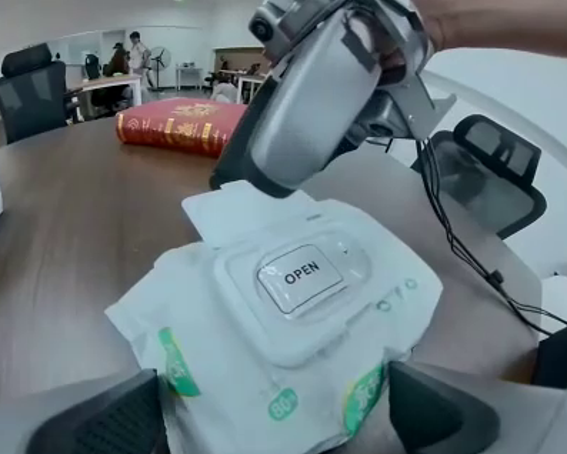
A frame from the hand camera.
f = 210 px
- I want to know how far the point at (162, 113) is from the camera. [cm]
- It's about 30.5cm away.
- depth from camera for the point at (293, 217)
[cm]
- Around 14.6cm.
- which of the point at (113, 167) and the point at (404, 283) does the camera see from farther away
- I think the point at (113, 167).
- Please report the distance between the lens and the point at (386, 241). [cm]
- The camera is 15.1cm from the point at (386, 241).
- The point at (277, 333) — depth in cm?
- It's 8.5cm away.
